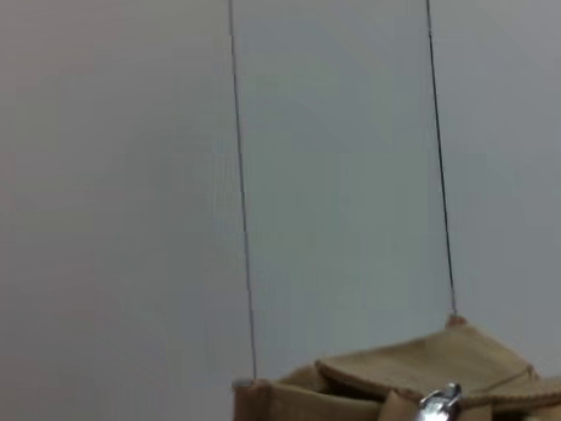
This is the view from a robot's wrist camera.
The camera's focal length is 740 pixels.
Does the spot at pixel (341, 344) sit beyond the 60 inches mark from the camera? no
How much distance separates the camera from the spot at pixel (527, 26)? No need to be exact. approximately 37 inches
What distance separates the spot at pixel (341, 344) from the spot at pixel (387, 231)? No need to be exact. approximately 6 inches
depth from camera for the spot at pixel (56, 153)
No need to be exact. approximately 20 inches
